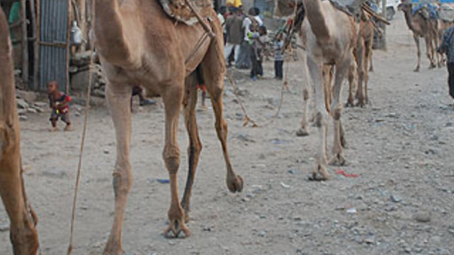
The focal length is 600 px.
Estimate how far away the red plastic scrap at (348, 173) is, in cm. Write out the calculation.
Opposite edges: (336, 171), (357, 177)
True span ~ 24.8 cm
Span in the image = sqrt((357 - 336)**2 + (177 - 171)**2) = 22 px
Depth = focal length * true span / span in the image = 600 * 24.8 / 22 = 676.4 cm
